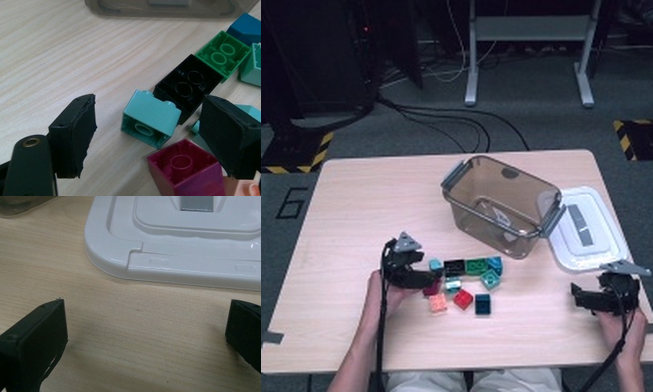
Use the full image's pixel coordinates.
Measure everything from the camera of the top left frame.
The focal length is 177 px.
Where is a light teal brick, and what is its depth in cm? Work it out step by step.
Pixel: (151, 117)
Endpoints: (126, 106), (174, 130)
Size in pixels = sqrt((174 - 126)^2 + (130 - 106)^2) = 54 px
True size: about 3.1 cm
Depth = focal length * true size / size in pixels = 177 * 3.1 / 54 = 10.2 cm
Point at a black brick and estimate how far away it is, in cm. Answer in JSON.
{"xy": [188, 83], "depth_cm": 13.4}
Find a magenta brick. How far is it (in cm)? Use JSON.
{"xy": [186, 167], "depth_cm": 10.8}
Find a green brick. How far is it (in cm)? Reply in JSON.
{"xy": [224, 52], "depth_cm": 15.2}
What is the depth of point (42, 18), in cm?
18.3
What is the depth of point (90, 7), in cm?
19.0
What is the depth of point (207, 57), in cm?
15.6
